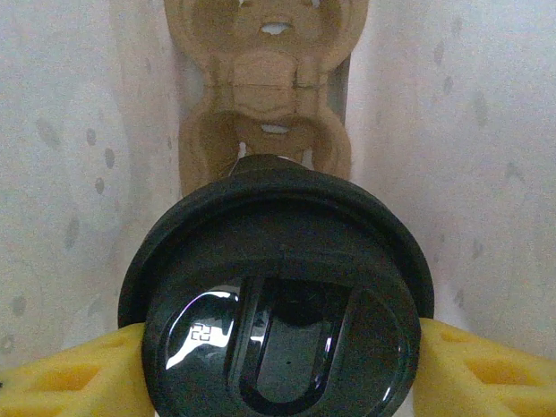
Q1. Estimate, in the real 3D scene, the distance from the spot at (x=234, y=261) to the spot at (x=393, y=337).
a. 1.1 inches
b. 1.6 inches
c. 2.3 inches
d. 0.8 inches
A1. b.

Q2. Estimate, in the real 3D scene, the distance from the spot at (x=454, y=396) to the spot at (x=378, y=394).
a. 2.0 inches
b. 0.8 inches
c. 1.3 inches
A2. b.

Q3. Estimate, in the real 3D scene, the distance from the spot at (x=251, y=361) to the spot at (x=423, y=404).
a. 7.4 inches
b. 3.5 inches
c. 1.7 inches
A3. c.

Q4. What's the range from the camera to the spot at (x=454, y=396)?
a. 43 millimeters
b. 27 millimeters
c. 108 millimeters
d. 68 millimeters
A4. d.

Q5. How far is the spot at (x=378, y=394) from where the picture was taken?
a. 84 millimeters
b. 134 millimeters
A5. a.

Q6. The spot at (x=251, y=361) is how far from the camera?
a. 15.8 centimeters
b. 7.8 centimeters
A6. b.

